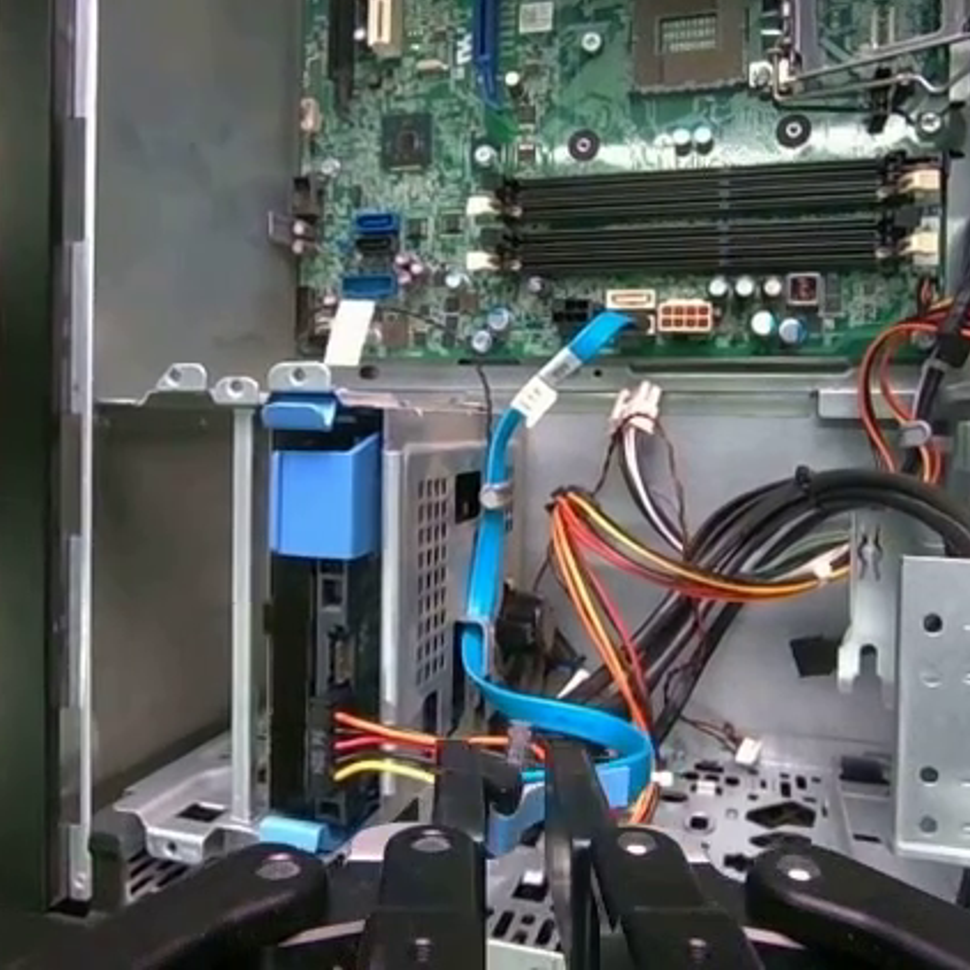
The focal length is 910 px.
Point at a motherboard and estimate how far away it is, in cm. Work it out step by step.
Position in the image: (550, 125)
Edges: (303, 110), (946, 116)
Span in the image = sqrt((946 - 303)**2 + (116 - 110)**2) = 643 px
True span ~ 24.3 cm
Depth = focal length * true span / span in the image = 910 * 24.3 / 643 = 34.4 cm
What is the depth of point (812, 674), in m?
0.34
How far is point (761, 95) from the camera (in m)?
0.33
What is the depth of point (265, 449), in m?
0.24
